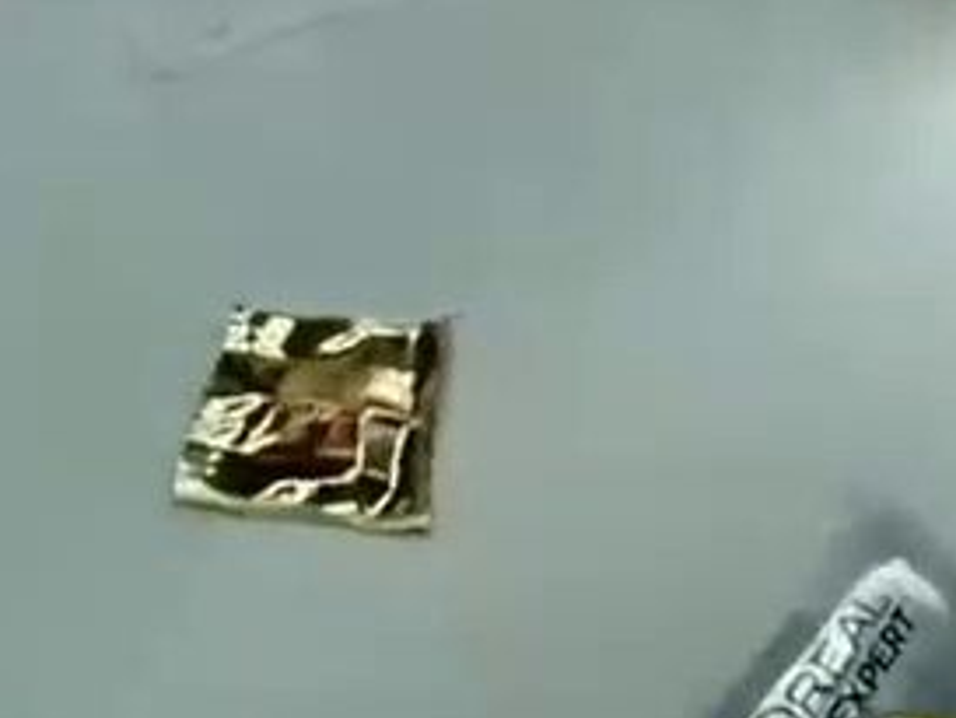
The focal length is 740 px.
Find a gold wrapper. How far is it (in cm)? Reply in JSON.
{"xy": [316, 411], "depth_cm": 19.3}
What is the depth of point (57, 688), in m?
0.145
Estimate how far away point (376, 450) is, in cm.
18.6
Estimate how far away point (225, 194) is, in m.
0.244
